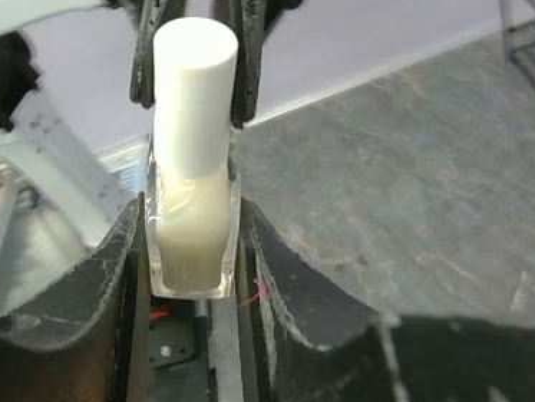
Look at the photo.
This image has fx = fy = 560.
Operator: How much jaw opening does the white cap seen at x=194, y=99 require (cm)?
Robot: Looks like 1.5 cm.
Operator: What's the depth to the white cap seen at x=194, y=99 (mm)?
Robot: Estimated at 105 mm.
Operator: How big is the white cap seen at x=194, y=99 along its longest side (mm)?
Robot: Approximately 34 mm.
